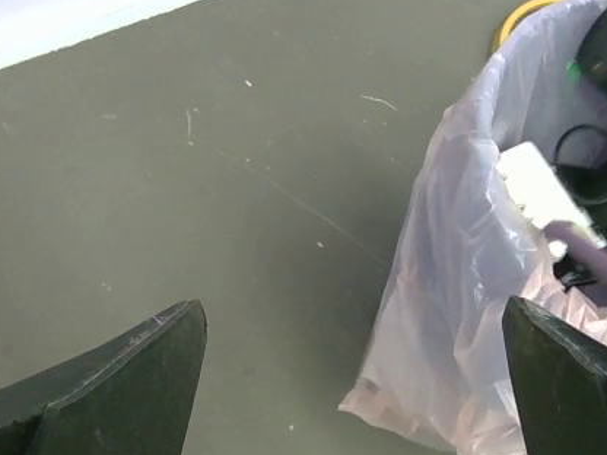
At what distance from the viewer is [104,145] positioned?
53.0 cm

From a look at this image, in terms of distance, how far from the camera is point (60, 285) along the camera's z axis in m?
0.47

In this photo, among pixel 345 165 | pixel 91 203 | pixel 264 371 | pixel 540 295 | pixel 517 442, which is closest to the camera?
pixel 540 295

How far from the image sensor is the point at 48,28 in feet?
1.88

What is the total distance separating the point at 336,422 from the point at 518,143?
0.26m

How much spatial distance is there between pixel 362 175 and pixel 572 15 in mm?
283

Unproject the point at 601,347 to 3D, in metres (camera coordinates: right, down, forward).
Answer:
(0.056, 0.023, 0.102)

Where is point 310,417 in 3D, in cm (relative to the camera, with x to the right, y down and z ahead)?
(0.6, 15.1, 45.0)

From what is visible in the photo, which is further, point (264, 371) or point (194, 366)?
point (264, 371)

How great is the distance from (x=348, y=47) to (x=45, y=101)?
30.7 cm

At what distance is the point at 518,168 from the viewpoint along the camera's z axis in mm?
297

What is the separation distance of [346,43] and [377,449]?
421mm

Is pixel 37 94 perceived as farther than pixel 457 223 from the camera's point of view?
Yes

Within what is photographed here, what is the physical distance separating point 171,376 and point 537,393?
0.08 m

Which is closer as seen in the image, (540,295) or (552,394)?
(552,394)

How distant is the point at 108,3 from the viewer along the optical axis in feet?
1.95

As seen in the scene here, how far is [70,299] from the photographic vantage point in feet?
1.53

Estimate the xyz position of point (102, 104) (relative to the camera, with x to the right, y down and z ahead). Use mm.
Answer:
(-186, -115, 548)

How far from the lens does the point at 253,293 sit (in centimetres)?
48.8

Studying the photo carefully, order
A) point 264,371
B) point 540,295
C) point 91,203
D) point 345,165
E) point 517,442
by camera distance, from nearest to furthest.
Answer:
point 540,295 < point 517,442 < point 264,371 < point 91,203 < point 345,165

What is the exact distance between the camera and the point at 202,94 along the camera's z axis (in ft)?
1.87

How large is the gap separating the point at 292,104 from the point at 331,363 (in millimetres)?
264

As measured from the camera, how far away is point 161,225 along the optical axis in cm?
50.4
